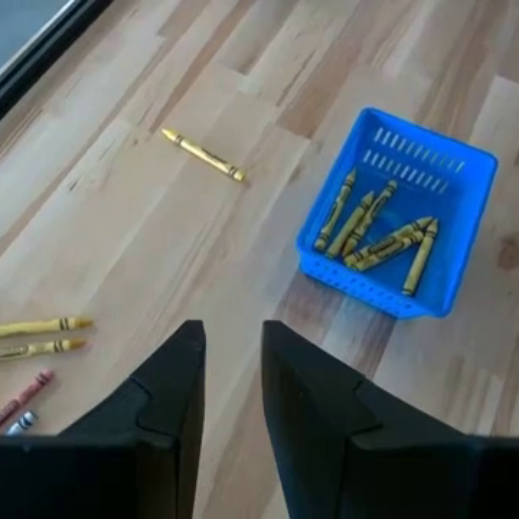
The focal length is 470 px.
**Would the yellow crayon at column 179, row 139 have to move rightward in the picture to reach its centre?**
Yes

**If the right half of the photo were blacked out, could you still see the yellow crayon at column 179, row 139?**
Yes

